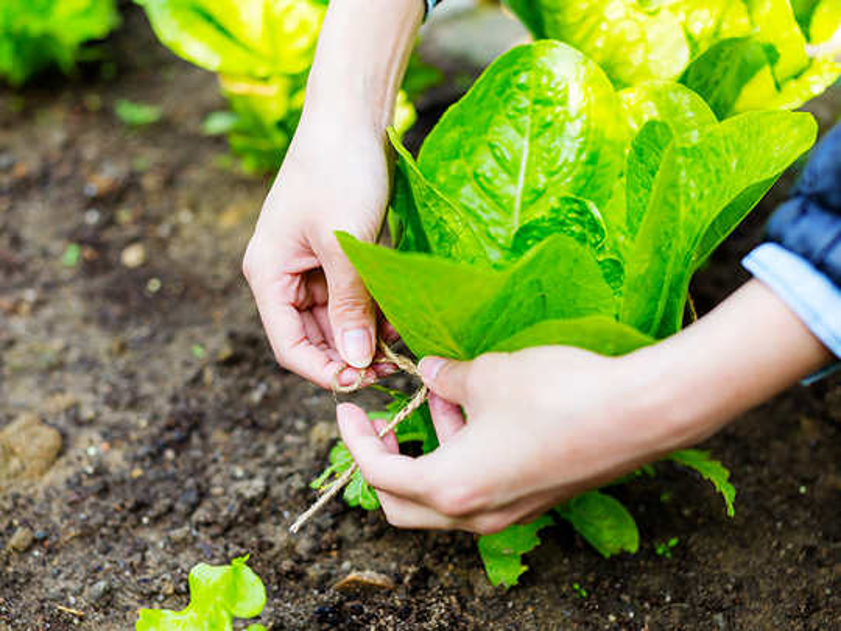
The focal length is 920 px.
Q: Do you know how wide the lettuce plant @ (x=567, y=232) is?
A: 248 millimeters or so.
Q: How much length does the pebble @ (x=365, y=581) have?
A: Looks like 39 millimeters.
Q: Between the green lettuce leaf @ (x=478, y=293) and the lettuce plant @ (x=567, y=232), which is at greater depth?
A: I think the lettuce plant.
